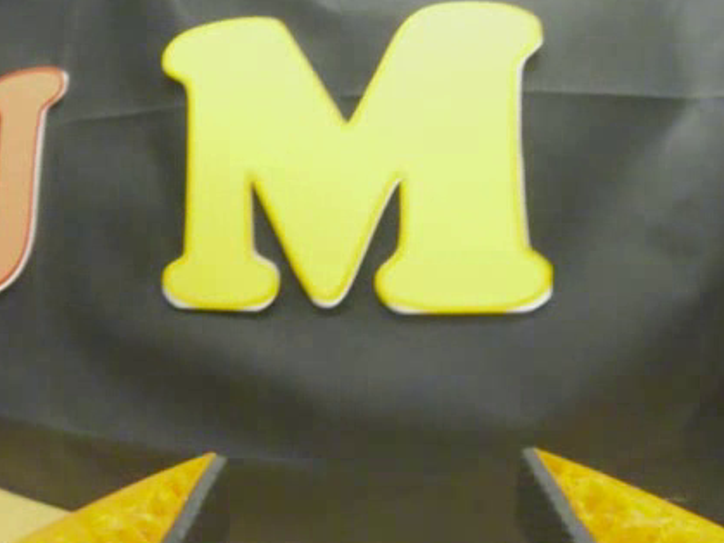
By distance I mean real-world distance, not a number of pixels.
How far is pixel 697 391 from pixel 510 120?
14.88 inches

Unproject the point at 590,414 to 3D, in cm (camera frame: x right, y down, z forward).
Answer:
(23.4, 17.0, 52.4)

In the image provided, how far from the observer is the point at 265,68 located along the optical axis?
0.529 meters

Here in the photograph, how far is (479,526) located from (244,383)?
0.336m

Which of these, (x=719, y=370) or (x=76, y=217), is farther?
(x=76, y=217)

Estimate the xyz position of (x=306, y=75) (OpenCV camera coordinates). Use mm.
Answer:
(-56, -222, 524)

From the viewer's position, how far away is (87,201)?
0.584 meters

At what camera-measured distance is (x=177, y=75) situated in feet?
1.790

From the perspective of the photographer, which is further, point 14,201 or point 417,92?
point 14,201

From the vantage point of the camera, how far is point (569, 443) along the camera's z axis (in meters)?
0.536

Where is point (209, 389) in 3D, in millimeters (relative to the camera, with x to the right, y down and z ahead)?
(-167, 149, 585)

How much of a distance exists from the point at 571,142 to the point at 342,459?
0.442m

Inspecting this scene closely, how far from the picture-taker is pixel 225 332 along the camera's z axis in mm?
571

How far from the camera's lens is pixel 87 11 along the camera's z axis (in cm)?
56.8

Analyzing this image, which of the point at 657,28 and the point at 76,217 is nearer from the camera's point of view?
the point at 657,28

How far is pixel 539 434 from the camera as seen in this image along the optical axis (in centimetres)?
53.8

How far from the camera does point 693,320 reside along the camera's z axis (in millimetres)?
486

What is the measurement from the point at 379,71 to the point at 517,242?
23.2 cm

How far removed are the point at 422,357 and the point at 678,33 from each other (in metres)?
0.465

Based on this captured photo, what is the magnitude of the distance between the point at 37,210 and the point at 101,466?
383 millimetres

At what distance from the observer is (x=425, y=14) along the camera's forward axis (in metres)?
0.502
